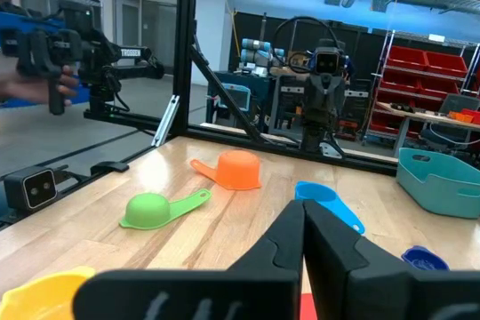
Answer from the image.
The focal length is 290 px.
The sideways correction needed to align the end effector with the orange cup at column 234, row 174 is 0.08 meters left.
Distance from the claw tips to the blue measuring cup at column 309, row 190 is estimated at 0.37 meters.
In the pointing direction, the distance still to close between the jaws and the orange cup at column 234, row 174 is 0.38 meters.
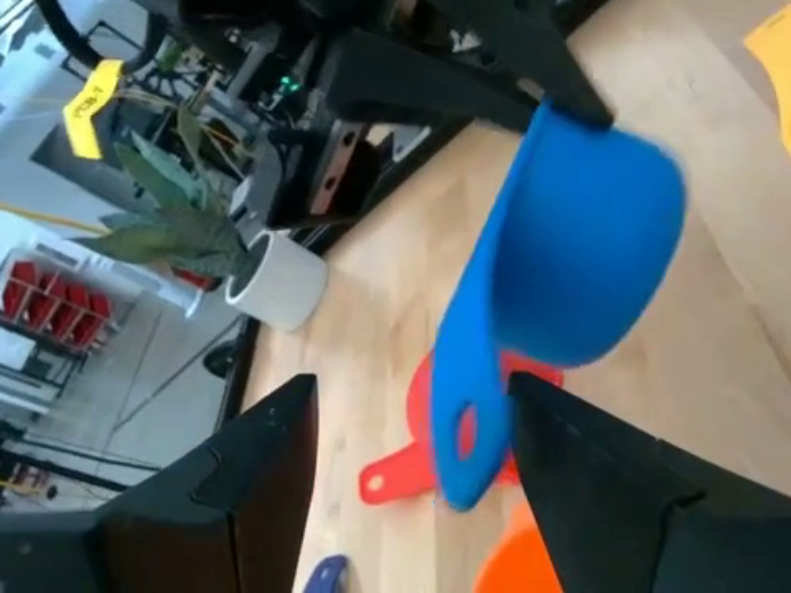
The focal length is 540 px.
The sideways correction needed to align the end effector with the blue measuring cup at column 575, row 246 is 0.04 meters right.
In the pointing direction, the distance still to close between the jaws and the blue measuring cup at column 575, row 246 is 0.04 meters.
